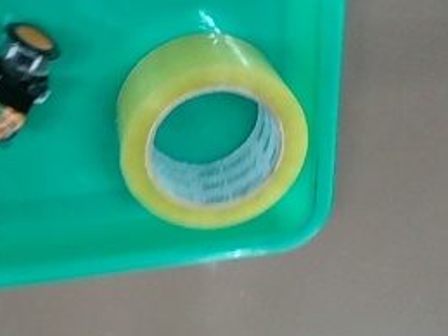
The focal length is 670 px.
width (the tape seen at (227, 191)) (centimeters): 11
